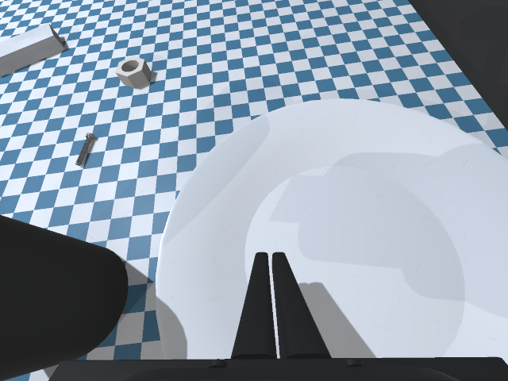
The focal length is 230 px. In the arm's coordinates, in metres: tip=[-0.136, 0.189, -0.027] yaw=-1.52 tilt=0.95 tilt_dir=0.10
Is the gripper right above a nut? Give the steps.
Nut: at (135, 75)
Where the gripper would land if lowered vertically: (270, 267)
Offset right in the image ≈ -0.119 m
Offset up in the image ≈ 0.173 m
Image right, in the arm's axes = (cos(yaw), sin(yaw)) = (cos(-1.52), sin(-1.52)) = (0.051, -0.999)
Image up, in the arm's axes = (-sin(yaw), cos(yaw)) = (0.999, 0.051)
Move = offset right × image right + offset up × image up = -0.119 × (0.051, -0.999) + 0.173 × (0.999, 0.051) = (0.167, 0.128) m
Target = tip + move = (-0.136, 0.189) + (0.167, 0.128) = (0.031, 0.317) m
Distance to move = √(0.167² + 0.128²) = 0.210 m
Lined up (within 0.02 m)? 0.210 ≥ 0.02, so no
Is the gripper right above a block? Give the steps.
Block: at (28, 48)
Where the gripper would land if lowered vertically: (270, 267)
Offset right in the image ≈ -0.250 m
Offset up in the image ≈ 0.229 m
Image right, in the arm's axes = (cos(yaw), sin(yaw)) = (cos(-1.52), sin(-1.52)) = (0.051, -0.999)
Image up, in the arm's axes = (-sin(yaw), cos(yaw)) = (0.999, 0.051)
Move = offset right × image right + offset up × image up = -0.250 × (0.051, -0.999) + 0.229 × (0.999, 0.051) = (0.216, 0.261) m
Target = tip + move = (-0.136, 0.189) + (0.216, 0.261) = (0.080, 0.450) m
Distance to move = √(0.216² + 0.261²) = 0.339 m
Lined up (within 0.02 m)? 0.339 ≥ 0.02, so no
